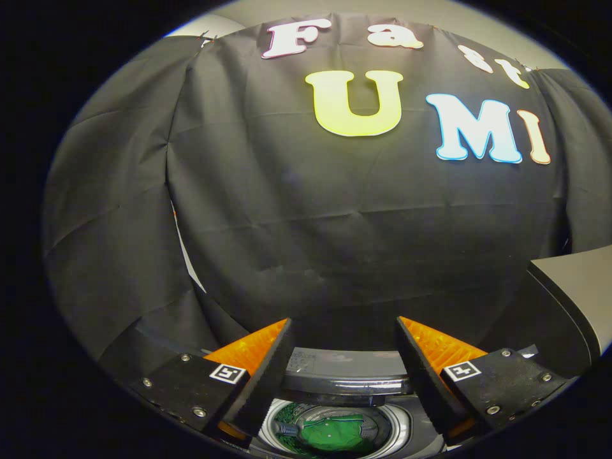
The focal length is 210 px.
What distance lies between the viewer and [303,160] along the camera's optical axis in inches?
22.86

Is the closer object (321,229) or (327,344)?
(321,229)

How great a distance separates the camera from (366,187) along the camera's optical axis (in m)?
0.593

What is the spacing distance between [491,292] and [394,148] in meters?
0.776

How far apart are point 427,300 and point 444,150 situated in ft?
2.078

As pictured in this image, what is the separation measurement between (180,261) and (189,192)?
244 millimetres

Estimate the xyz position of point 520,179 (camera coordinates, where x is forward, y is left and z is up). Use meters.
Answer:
(0.435, -0.765, 0.236)

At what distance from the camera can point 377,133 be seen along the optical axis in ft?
1.806

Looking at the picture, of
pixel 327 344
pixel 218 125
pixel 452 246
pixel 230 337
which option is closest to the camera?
pixel 218 125

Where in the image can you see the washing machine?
(343, 376)

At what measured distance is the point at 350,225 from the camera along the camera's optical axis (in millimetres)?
624

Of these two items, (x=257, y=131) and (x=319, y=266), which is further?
(x=319, y=266)

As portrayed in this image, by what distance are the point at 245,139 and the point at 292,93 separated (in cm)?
22.4

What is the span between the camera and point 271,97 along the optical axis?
0.522 meters

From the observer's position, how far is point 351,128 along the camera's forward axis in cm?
55.4

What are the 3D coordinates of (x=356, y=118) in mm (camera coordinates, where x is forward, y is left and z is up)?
(544, -136, 392)

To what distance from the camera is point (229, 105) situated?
514mm

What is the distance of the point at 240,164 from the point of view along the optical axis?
1.865ft
